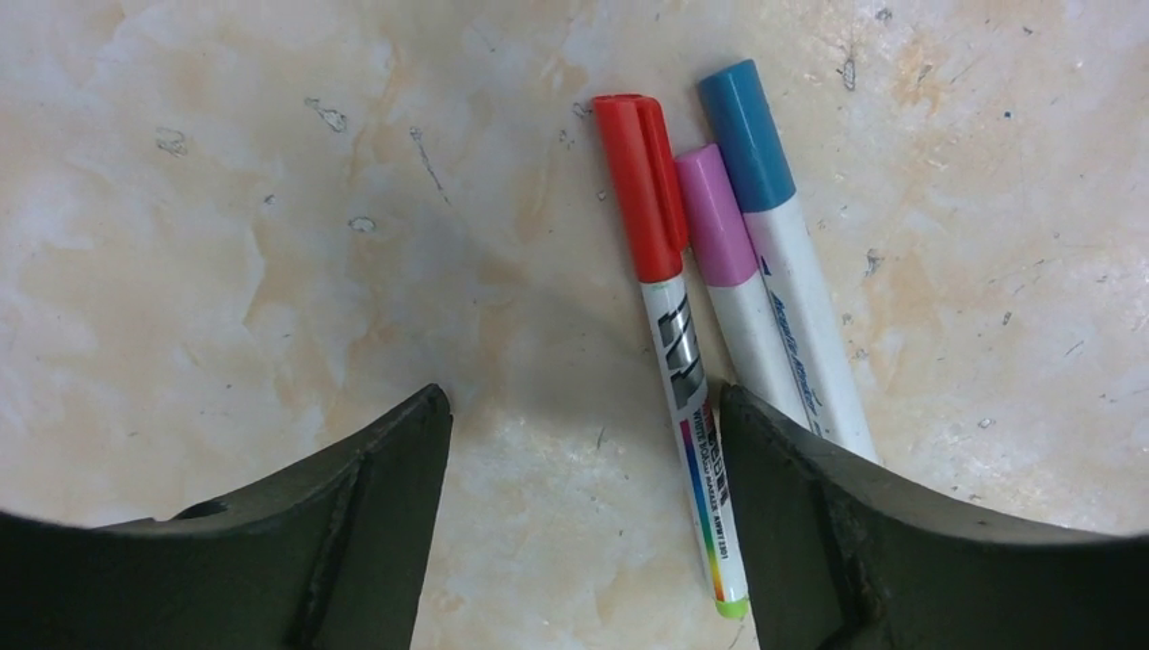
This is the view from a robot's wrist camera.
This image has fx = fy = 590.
width of the red cap at (632, 125) in scene: 0.014 m
the red cap at (632, 125) longest visible dimension: 0.040 m
dist the red cap at (632, 125) to the yellow cap at (732, 610): 0.135 m
the red cap at (632, 125) distance to camera: 0.122 m
measured depth of the yellow cap at (732, 610): 0.167 m
